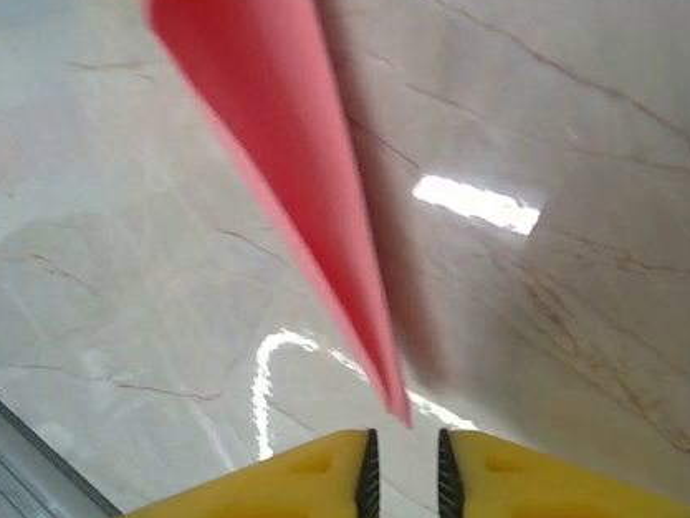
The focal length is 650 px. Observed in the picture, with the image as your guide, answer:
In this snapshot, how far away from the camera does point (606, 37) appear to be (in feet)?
0.221

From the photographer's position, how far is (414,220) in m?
0.096

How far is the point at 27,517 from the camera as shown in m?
0.321

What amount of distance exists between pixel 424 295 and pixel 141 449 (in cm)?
13.4

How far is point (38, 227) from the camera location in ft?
0.623

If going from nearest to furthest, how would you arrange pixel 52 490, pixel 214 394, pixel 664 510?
pixel 664 510 → pixel 214 394 → pixel 52 490

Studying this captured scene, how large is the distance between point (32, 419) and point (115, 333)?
0.107 m

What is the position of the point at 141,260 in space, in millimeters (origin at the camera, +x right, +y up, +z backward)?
(-47, 0, -157)

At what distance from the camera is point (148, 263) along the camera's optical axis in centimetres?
15.6

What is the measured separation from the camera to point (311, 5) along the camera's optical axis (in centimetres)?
9.1

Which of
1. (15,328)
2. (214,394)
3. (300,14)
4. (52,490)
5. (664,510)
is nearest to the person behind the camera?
(664,510)

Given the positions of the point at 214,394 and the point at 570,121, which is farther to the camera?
the point at 214,394

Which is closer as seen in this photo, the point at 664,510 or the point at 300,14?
the point at 664,510

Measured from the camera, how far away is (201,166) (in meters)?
0.127

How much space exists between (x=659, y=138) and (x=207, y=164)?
83mm

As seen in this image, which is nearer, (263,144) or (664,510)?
(664,510)

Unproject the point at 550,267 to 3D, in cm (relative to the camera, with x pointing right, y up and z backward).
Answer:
(2.7, -0.1, -8.4)

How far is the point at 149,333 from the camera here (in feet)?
0.553

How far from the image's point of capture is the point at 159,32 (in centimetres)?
11.3

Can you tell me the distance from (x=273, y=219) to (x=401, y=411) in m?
0.040

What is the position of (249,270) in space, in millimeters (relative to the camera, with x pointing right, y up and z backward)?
(-18, -2, -129)

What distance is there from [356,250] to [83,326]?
0.404 ft

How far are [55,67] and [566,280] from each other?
12.5 centimetres
